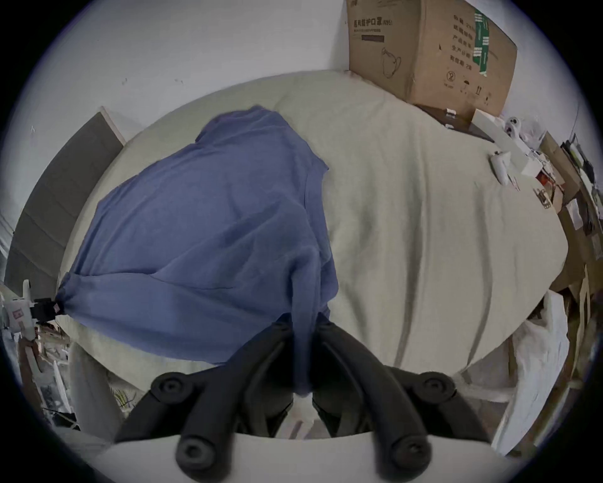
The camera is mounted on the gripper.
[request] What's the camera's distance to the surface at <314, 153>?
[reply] Looks like 24.6 cm.
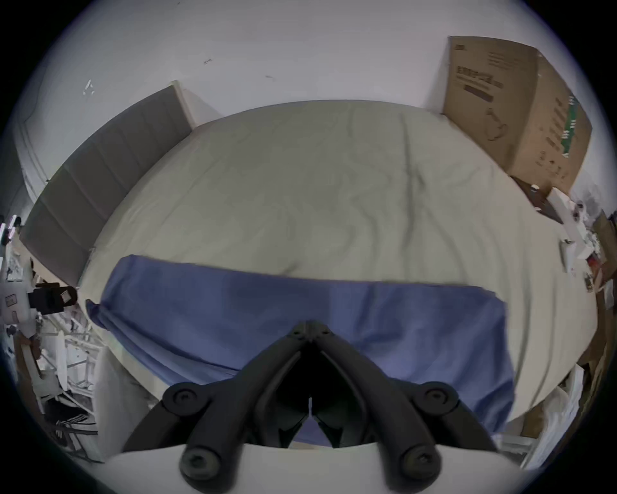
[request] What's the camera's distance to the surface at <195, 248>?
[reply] Looks like 26.4 cm.
